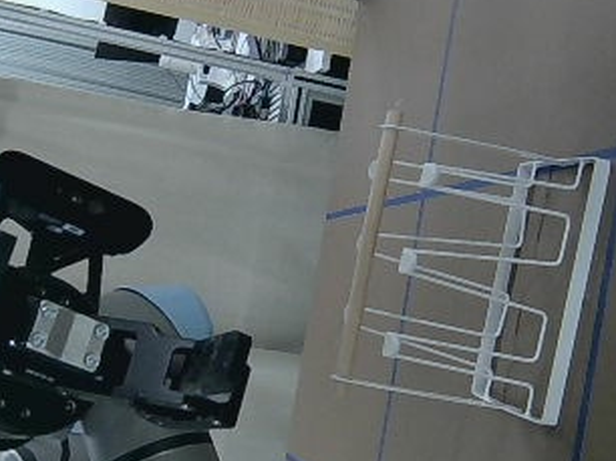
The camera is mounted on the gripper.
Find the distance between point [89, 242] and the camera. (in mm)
499

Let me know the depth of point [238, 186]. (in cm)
208.9

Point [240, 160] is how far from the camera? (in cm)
209.4

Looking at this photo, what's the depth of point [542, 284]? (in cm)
86.2

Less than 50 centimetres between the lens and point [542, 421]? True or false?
false

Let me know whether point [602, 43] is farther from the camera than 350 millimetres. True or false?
true

